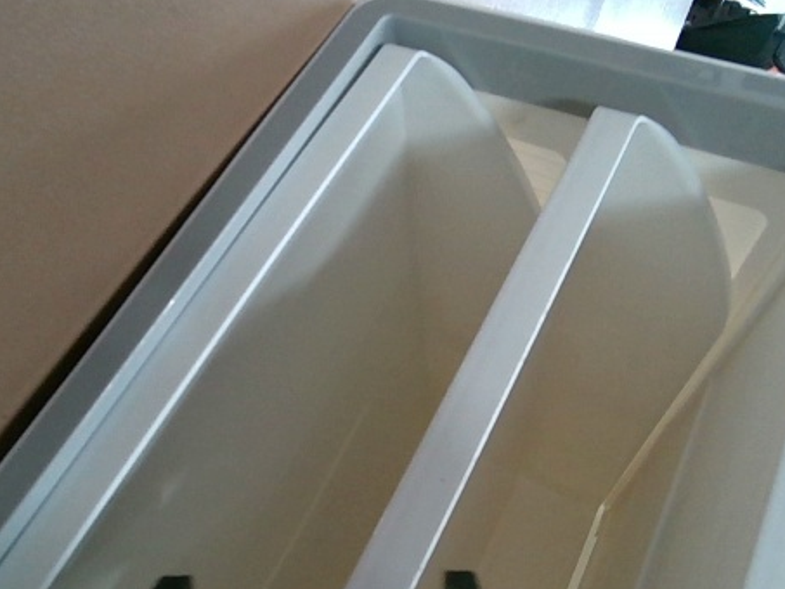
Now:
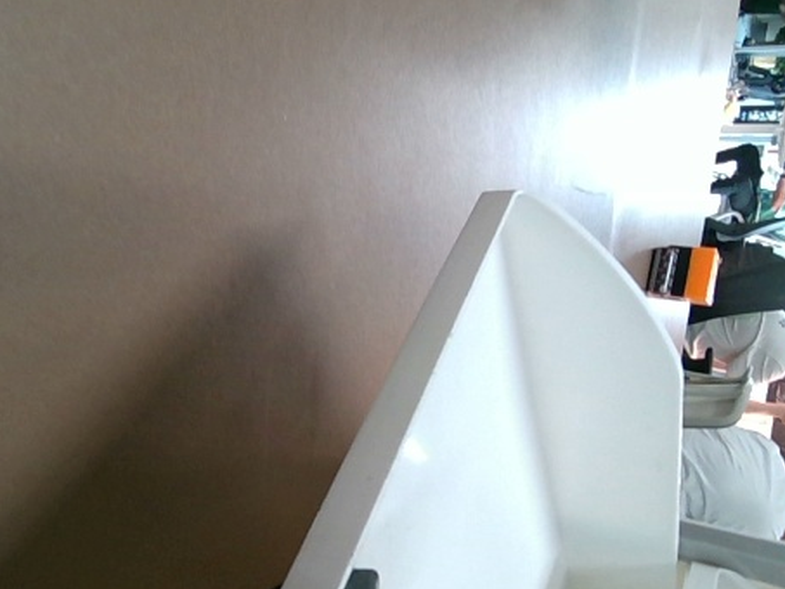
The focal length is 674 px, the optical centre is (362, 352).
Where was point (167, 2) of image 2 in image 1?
out of view
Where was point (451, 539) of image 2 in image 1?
out of view
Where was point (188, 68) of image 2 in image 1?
out of view
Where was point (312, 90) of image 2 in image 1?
out of view
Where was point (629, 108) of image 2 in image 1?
out of view
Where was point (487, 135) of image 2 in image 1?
out of view
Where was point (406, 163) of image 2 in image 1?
out of view
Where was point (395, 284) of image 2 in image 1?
out of view
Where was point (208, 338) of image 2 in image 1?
out of view
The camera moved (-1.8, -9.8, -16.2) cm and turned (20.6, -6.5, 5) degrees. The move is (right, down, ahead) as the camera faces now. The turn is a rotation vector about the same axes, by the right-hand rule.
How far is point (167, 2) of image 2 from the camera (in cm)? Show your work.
Same point in image 1: out of view, so can't triangulate
Depth ≈ 18.7 cm
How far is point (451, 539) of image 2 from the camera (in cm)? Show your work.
Same point in image 1: out of view, so can't triangulate
Depth ≈ 25.5 cm
